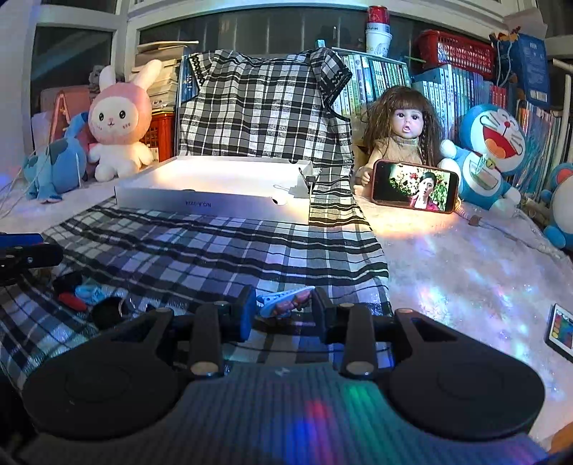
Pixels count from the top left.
> Which lies at the greater depth: the Doraemon plush located at (491, 150) or the blue clip located at (90, 292)?
Doraemon plush
> Guess how far the phone located at (415, 186) is from the lens. In m, please. Round it. Digits only.
0.43
> What's the camera's distance to the doll located at (405, 132)? In m, please. Round it. Digits only.
0.45
> Not the pixel distance, the real one: how far is the doll located at (405, 132) from pixel (178, 62)? In m, please. Round it. Digits only.
0.58
> What distance is there between the Doraemon plush located at (491, 150) and the red clip located at (72, 300)? In m, please. Round it. Digits only.
0.68
